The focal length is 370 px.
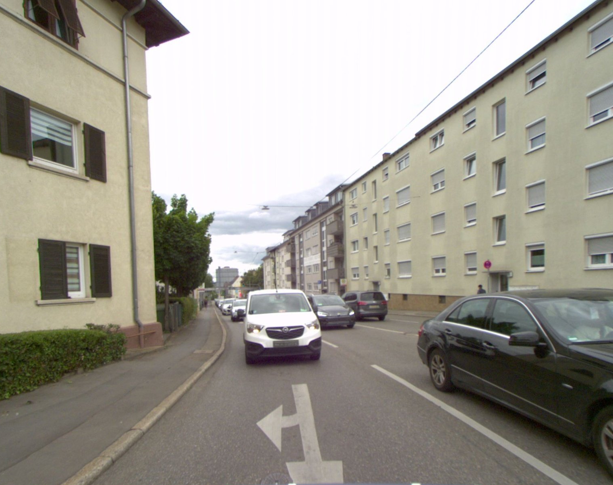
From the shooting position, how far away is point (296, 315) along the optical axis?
933 cm

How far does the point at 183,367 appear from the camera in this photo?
7.98m

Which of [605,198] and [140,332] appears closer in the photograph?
[140,332]

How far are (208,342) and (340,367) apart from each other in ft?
23.6

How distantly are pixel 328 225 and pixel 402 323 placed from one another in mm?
29039

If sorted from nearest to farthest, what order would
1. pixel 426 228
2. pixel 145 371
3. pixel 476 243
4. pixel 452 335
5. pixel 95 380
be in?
pixel 452 335 < pixel 95 380 < pixel 145 371 < pixel 476 243 < pixel 426 228

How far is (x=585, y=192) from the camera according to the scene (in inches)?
639

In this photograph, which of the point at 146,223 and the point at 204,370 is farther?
the point at 146,223

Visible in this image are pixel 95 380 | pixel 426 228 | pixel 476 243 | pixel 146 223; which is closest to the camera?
pixel 95 380

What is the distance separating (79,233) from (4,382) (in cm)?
477

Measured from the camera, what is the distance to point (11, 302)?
700 cm

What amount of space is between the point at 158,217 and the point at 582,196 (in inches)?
685

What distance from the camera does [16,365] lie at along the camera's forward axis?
4.99m

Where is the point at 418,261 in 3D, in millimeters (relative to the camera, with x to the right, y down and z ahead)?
(8379, 1581, 28055)

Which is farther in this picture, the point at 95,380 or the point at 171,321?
the point at 171,321

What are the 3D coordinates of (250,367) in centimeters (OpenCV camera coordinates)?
(-130, 285, 802)

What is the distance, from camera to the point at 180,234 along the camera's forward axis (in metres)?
14.8

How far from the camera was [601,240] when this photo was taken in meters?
15.4

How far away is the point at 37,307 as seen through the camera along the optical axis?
7396mm

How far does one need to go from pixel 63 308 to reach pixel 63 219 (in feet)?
6.60

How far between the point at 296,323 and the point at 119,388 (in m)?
3.82

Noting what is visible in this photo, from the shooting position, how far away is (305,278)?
201ft

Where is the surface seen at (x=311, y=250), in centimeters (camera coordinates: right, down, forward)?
(59, 161, 5862)
